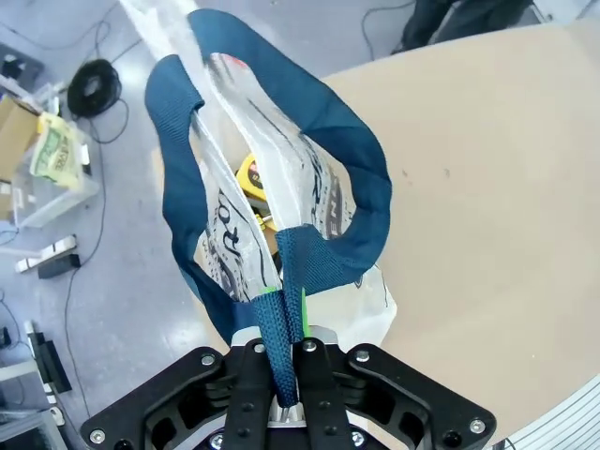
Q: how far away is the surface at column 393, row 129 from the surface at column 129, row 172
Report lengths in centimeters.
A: About 138.4 centimeters.
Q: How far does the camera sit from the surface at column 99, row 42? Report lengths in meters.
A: The depth is 1.557 meters.
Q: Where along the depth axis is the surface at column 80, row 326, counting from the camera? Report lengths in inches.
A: It's roughly 55.4 inches from the lens.
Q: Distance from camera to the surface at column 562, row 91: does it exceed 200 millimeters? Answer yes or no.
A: yes
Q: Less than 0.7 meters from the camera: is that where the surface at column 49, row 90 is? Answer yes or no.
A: no
